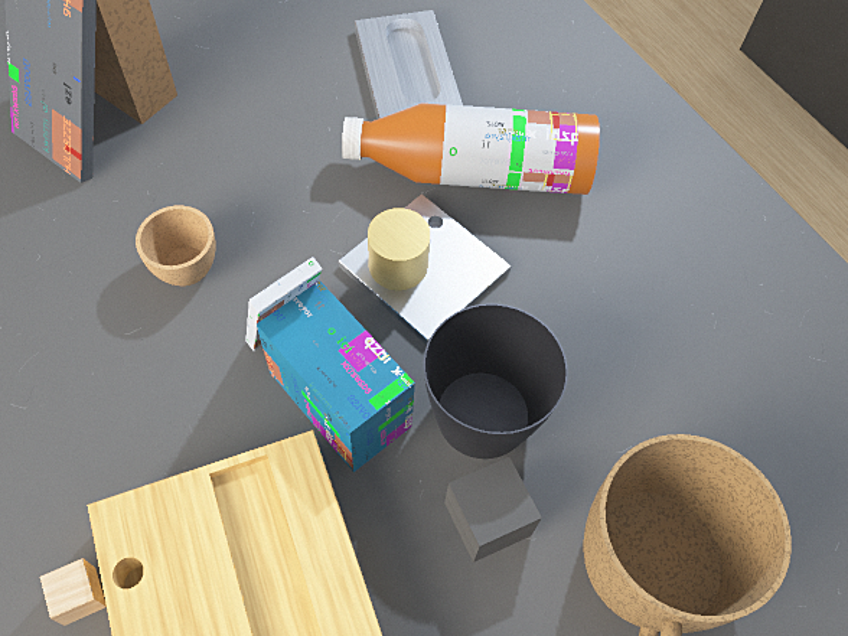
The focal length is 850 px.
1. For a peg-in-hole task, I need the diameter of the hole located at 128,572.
17 mm
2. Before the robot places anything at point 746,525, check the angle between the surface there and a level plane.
85°
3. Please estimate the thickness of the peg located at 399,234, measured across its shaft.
42 mm
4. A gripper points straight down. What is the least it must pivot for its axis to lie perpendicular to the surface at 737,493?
87°
